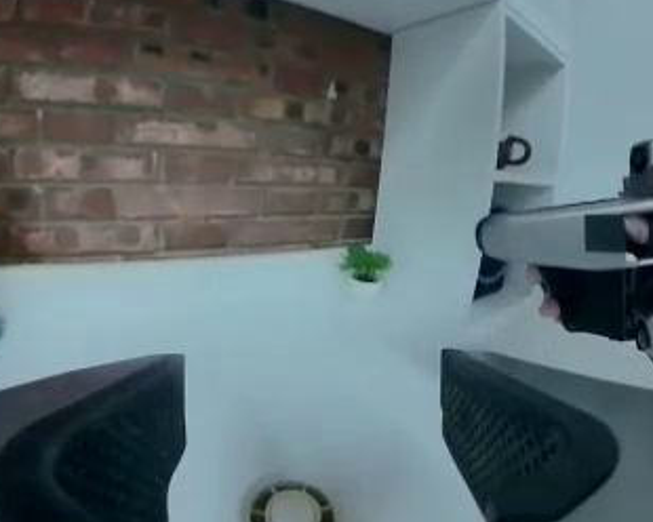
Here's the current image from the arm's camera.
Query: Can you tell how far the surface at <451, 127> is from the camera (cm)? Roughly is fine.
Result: About 46 centimeters
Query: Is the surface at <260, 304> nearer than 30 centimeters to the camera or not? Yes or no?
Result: No
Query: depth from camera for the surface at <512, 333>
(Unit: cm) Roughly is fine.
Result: About 52 centimeters
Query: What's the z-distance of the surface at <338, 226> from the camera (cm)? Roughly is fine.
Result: About 72 centimeters
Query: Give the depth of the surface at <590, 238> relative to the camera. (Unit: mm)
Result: About 130 millimeters
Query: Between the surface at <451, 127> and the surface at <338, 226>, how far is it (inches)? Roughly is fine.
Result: About 13 inches
